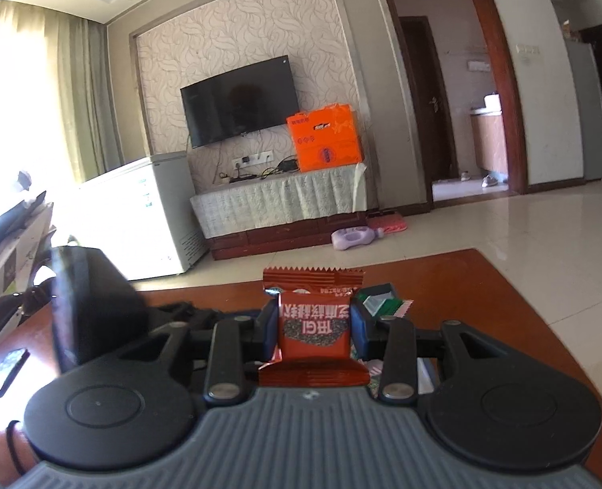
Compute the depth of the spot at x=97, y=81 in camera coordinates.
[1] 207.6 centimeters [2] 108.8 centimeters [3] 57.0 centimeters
1
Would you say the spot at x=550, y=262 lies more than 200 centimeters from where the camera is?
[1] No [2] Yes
1
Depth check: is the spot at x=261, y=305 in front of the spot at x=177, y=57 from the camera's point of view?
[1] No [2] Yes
2
